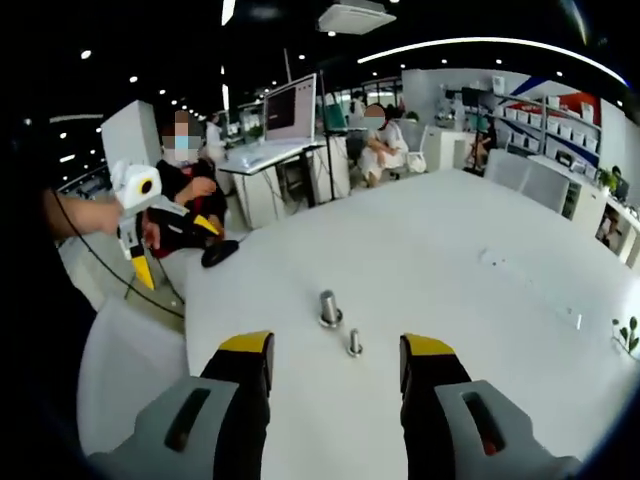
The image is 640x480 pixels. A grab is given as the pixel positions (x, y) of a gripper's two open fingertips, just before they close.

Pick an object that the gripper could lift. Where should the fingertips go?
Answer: [[315, 315], [344, 304]]

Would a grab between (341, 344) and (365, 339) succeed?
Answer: Yes

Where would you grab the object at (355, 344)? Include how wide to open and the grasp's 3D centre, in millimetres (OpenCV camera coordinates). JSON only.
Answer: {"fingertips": [[347, 331], [362, 358]], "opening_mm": 46, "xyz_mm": [34, 128, 250]}

